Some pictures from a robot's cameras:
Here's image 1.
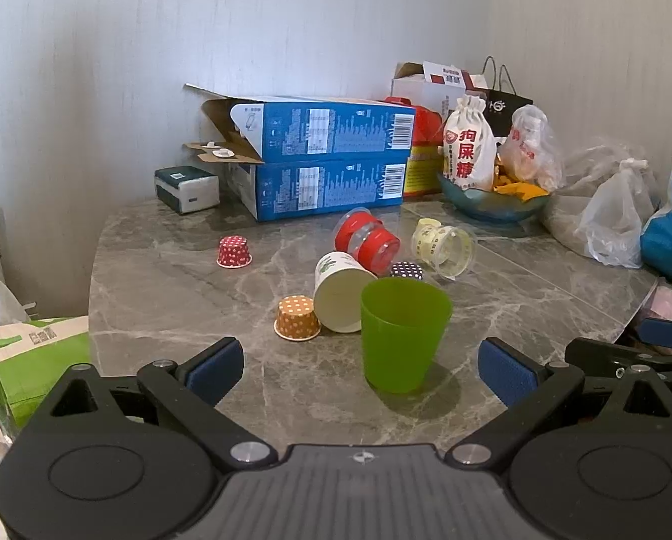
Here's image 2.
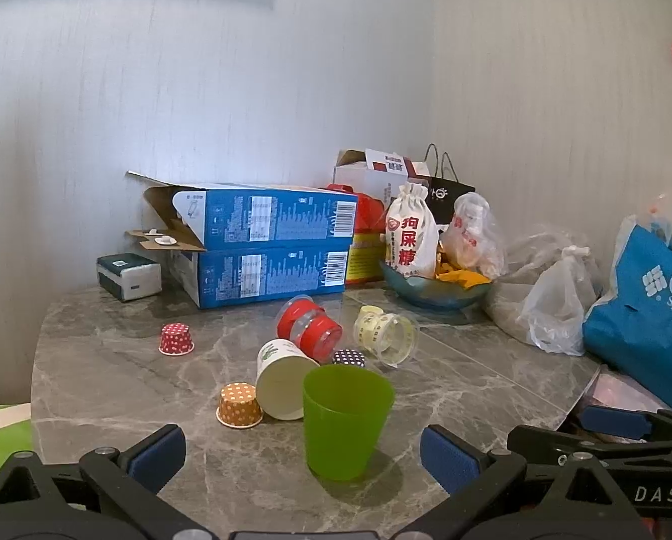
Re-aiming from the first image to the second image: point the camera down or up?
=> Up
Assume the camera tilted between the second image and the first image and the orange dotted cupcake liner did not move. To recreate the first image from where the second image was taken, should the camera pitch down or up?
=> Down
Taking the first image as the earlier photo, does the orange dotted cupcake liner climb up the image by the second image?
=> No
